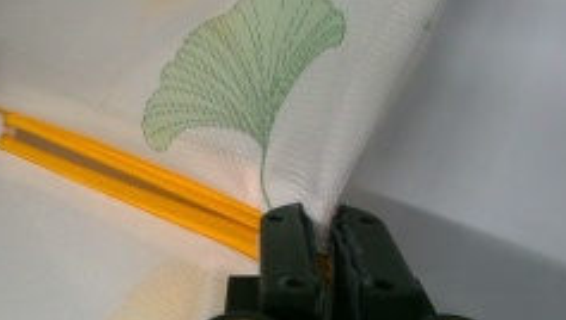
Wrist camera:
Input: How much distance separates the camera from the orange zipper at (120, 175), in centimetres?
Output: around 14.4 centimeters
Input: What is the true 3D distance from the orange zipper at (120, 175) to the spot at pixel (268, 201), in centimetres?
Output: around 6.0 centimeters
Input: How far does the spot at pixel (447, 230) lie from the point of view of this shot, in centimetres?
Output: around 10.6 centimeters
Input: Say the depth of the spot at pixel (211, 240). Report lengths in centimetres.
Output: around 11.3 centimeters
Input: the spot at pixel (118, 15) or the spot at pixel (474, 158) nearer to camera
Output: the spot at pixel (474, 158)
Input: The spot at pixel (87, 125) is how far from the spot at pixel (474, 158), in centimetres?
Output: around 10.9 centimeters
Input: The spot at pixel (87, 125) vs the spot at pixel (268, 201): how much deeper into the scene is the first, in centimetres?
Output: around 5.2 centimeters
